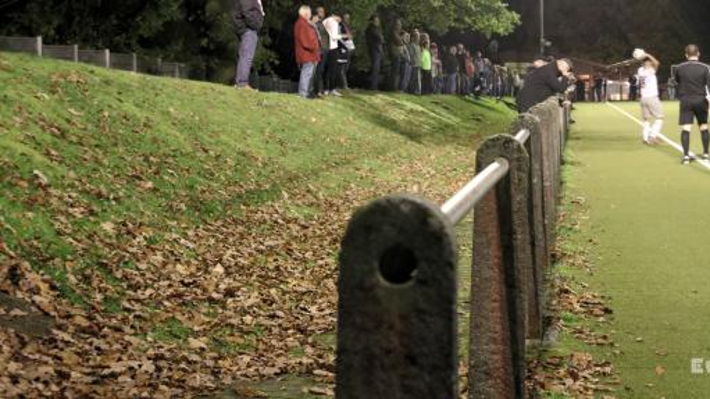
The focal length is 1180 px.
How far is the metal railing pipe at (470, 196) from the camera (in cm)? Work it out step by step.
Edge pixels: (446, 217), (507, 160)
Actual size ~ 25.7 cm
Size in pixels = sqrt((507 - 446)**2 + (217 - 160)**2) = 83 px
Depth = focal length * actual size / size in pixels = 1180 * 25.7 / 83 = 365.4 cm
